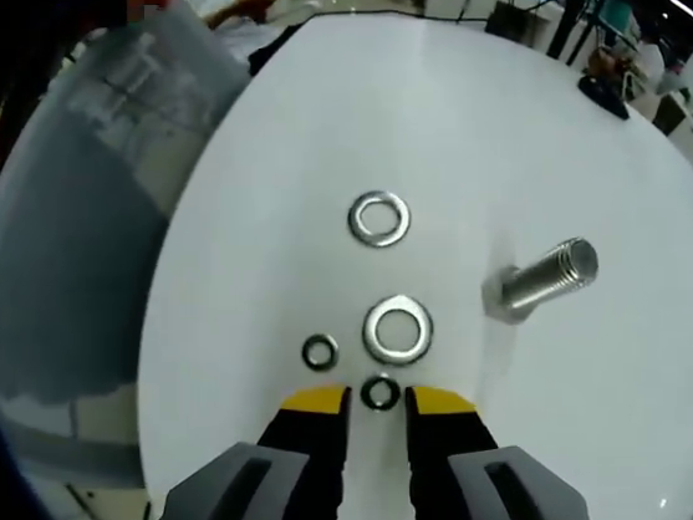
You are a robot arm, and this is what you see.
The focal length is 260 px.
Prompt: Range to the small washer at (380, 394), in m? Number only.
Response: 0.117

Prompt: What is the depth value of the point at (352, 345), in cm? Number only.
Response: 12.7

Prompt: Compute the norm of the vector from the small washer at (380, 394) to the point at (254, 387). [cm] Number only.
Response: 6.6

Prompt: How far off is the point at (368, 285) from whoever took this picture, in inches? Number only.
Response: 5.4

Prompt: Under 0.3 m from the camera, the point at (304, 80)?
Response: yes

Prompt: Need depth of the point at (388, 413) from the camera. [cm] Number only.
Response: 11.3

